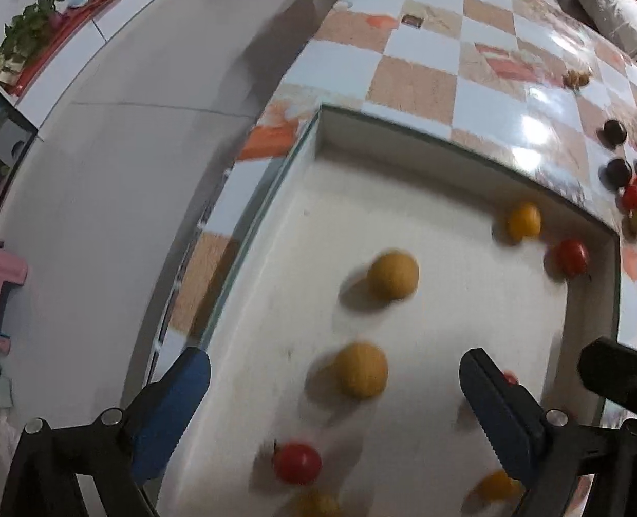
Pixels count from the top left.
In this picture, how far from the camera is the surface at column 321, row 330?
16.2 cm.

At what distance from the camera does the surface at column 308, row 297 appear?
16.8 cm.

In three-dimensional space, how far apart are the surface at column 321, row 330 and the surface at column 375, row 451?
7.1 cm.

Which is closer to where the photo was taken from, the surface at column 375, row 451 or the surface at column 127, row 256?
The surface at column 375, row 451.

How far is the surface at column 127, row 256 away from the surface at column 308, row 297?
85.5 cm.

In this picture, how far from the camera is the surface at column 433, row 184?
18.4 cm.

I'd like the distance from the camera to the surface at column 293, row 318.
16.5 cm.

